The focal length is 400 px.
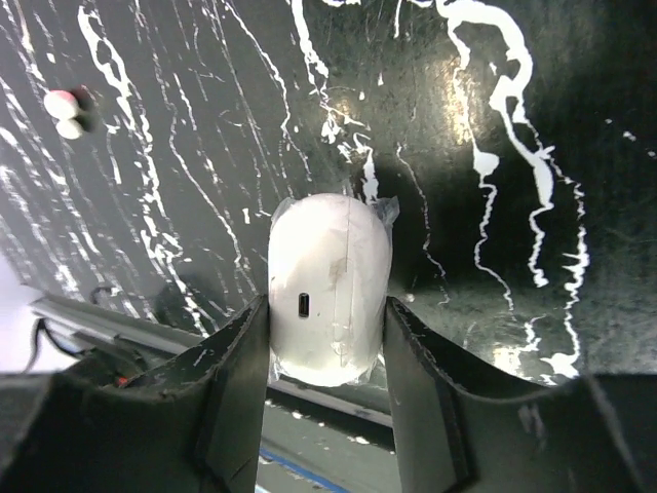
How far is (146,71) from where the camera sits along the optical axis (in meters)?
0.186

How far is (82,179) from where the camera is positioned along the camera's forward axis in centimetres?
28.8

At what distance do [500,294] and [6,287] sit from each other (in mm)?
763

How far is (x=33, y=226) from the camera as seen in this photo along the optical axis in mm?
427

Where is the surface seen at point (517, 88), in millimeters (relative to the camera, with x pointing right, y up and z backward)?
(46, 40, -99)

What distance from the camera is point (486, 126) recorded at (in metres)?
0.108

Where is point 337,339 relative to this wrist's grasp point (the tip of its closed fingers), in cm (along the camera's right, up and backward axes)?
(0.3, -0.9, 2.1)

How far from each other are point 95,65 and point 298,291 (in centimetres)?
17.7

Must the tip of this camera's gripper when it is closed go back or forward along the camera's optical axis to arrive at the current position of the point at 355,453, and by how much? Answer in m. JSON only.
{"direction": "forward", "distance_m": 0.080}

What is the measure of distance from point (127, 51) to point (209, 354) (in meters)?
0.167

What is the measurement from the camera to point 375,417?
222 mm

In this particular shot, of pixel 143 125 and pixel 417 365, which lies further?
pixel 143 125

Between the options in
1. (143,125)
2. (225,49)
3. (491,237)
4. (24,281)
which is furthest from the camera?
(24,281)

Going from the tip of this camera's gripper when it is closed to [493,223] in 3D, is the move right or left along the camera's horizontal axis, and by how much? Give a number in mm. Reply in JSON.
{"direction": "right", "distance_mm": 49}

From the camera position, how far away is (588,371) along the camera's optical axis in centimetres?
12.2

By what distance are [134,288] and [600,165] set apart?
32.6 cm

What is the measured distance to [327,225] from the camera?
125 millimetres

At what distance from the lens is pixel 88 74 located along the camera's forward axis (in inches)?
8.56

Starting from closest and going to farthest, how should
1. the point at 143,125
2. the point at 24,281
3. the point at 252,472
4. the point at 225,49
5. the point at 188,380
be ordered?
the point at 188,380 → the point at 252,472 → the point at 225,49 → the point at 143,125 → the point at 24,281

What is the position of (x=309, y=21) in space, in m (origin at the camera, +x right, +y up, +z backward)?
(-0.007, 0.072, -0.124)

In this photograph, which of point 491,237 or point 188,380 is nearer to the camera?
point 188,380

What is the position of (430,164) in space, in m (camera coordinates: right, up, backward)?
(0.030, 0.026, -0.123)

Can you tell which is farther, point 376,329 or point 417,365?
point 376,329

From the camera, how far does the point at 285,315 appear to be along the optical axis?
131 millimetres

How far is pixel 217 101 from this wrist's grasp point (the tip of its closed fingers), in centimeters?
9.5

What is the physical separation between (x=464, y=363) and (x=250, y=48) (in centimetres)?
12.6
